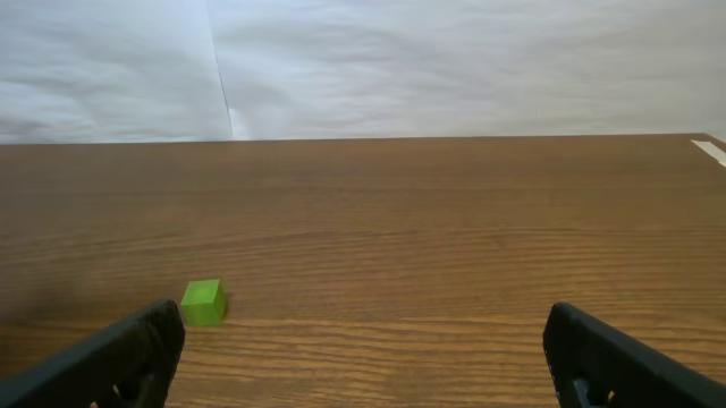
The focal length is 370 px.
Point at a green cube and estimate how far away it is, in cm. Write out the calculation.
Location: (205, 299)
Edge pixels: (182, 302), (226, 302)
Span in the image = 226 - 182 = 44 px
Physical span ≈ 3.5 cm
Depth = focal length · physical span / span in the image = 370 · 3.5 / 44 = 29.4 cm
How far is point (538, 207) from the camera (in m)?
0.447
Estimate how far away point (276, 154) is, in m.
0.592
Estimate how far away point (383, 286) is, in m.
0.344
